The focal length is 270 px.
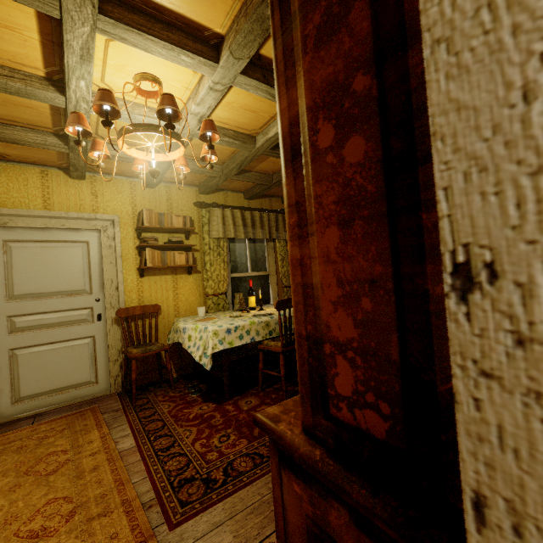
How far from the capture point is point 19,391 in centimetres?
309

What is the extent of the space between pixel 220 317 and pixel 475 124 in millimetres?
3529

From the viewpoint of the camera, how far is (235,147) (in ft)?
9.76

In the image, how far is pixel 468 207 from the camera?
31 centimetres

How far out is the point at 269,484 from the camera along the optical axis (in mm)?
1802

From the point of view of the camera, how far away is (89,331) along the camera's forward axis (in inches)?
138

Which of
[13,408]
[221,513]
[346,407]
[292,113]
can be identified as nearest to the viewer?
[346,407]

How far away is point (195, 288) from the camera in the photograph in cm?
429

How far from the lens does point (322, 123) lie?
1.96 ft

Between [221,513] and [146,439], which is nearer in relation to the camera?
[221,513]

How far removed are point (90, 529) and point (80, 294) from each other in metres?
2.67

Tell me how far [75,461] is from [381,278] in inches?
113

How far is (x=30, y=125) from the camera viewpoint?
8.21 ft

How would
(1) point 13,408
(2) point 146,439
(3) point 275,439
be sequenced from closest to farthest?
1. (3) point 275,439
2. (2) point 146,439
3. (1) point 13,408

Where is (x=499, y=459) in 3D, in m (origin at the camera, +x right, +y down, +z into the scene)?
(0.25, 0.21, 0.30)

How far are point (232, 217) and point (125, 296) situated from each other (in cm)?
201

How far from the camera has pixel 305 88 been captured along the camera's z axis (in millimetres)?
635

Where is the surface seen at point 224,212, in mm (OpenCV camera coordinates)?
(-768, -962, 4430)

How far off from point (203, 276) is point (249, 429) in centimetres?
252

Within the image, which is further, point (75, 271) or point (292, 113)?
point (75, 271)

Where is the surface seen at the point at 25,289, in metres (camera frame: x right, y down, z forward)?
(-2.87, 0.21, 3.17)

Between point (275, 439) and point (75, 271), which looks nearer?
point (275, 439)

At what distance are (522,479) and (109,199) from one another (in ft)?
14.3
